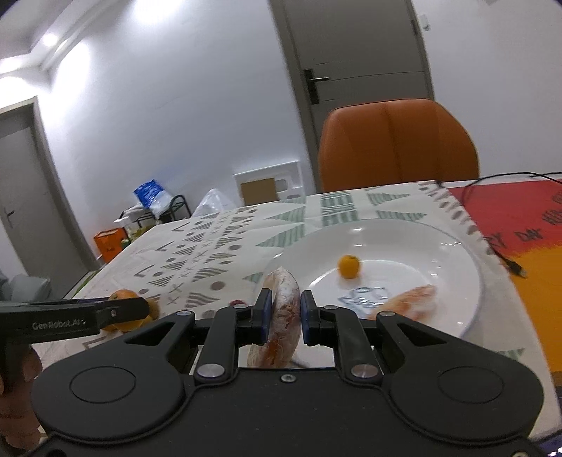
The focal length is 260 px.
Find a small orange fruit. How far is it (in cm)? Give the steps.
Location: (348, 266)
Edge pixels: (348, 255), (348, 280)
Size in pixels = 280 - 255 = 25 px
True size: about 2.7 cm
Depth = focal length * true size / size in pixels = 260 * 2.7 / 25 = 28.1 cm
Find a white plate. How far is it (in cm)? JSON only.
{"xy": [439, 243], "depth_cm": 24.3}
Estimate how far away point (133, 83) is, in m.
1.53
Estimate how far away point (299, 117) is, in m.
1.56
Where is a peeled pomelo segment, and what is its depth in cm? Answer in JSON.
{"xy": [281, 316], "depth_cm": 11.2}
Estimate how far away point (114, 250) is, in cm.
217.0
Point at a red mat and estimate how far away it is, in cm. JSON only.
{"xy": [509, 211], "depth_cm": 31.0}
